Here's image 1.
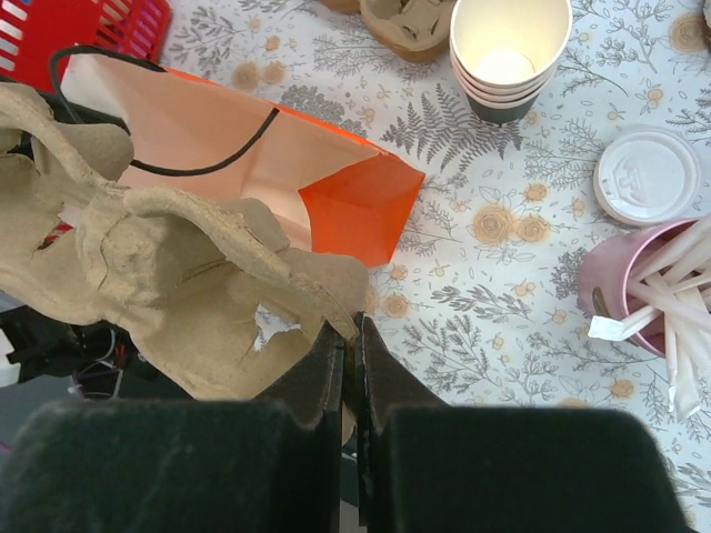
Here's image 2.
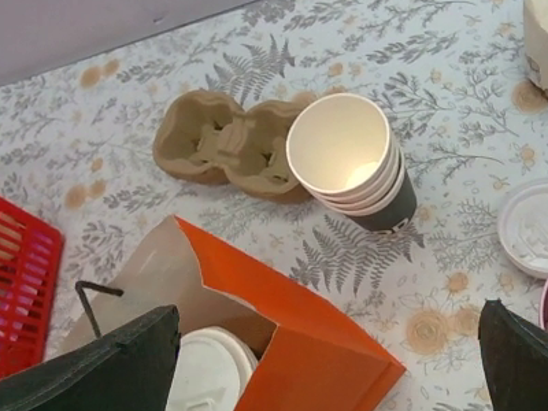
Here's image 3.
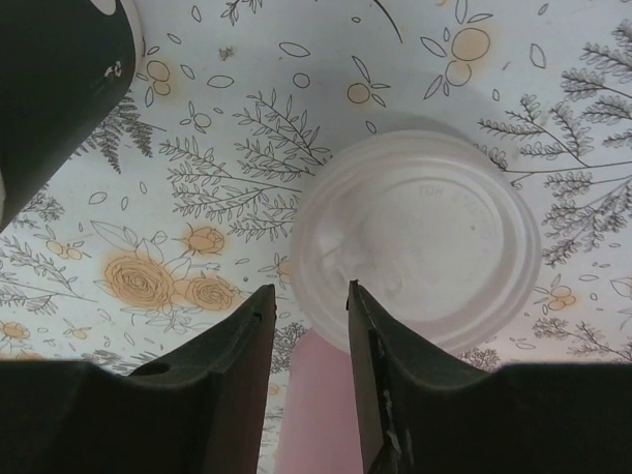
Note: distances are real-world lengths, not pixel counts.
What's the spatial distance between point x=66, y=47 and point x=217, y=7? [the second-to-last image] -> 275 mm.
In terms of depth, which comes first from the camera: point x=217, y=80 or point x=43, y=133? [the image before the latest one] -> Point x=217, y=80.
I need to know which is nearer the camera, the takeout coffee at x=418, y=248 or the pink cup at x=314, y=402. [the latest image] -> The takeout coffee.
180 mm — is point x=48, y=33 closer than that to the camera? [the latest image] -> Yes.
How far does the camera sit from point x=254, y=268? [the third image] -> 217 mm.
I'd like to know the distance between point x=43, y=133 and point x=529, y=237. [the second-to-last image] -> 730 mm.
